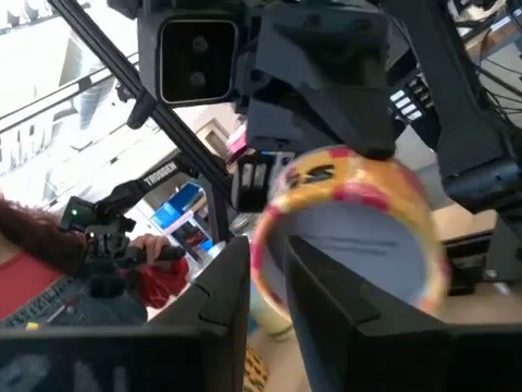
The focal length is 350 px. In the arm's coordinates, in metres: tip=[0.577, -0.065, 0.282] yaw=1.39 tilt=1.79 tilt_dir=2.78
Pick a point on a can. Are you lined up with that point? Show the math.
Can: pixel (352, 222)
Where the gripper would land if it went straight down: (273, 252)
Offset right in the picture ~ 0.026 m
Offset up in the picture ~ 0.005 m
Picture right, in the arm's axes = (cos(yaw), sin(yaw)) = (cos(1.39), sin(1.39)) = (0.180, 0.984)
Picture up, in the arm's axes = (-sin(yaw), cos(yaw)) = (-0.984, 0.180)
Move = offset right * picture right + offset up * picture up = 0.026 * (0.180, 0.984) + 0.005 * (-0.984, 0.180) = (0.000, 0.026) m
New position = tip + move = (0.577, -0.065) + (0.000, 0.026) = (0.577, -0.039) m
Length of the move = sqrt(0.000**2 + 0.026**2) = 0.026 m
Lined up (within 0.02 m)? 0.026 >= 0.02, so no
